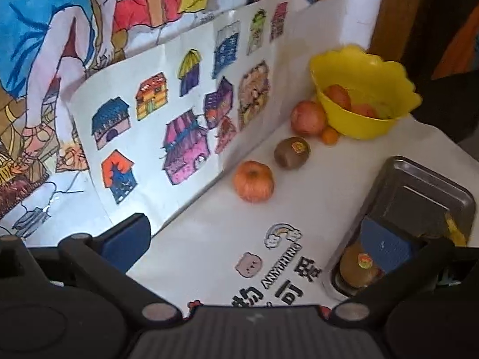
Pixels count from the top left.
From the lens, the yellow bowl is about 67 cm away.
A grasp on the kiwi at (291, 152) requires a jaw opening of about 6 cm.
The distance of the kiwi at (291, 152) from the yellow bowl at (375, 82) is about 28 cm.
